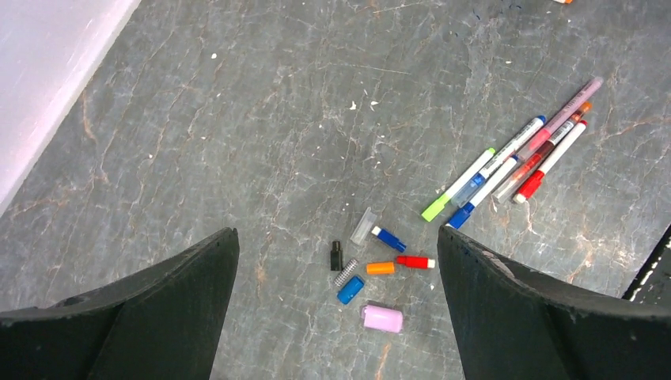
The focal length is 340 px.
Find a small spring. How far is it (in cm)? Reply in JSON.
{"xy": [353, 263], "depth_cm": 38.8}
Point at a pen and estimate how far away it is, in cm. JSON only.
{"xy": [532, 184], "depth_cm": 35.8}
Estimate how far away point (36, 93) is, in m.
0.46
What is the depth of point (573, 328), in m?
0.06
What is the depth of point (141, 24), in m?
0.48
